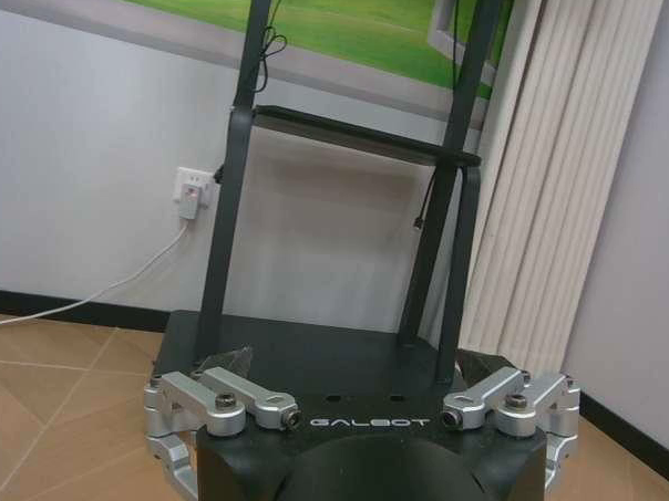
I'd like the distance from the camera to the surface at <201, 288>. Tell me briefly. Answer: Estimated at 112 centimetres.
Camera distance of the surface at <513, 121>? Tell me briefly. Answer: 107 centimetres, roughly.
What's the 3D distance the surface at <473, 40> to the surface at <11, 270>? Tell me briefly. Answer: 123 centimetres
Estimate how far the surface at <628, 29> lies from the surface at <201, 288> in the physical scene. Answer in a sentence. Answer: My estimate is 125 centimetres.
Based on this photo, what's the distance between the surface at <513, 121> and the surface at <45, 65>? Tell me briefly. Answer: ~109 centimetres
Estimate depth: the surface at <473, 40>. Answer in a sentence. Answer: It's roughly 104 centimetres from the lens.
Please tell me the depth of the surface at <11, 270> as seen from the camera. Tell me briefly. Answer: Close to 103 centimetres.
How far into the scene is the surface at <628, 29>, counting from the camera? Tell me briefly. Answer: 107 centimetres, roughly.
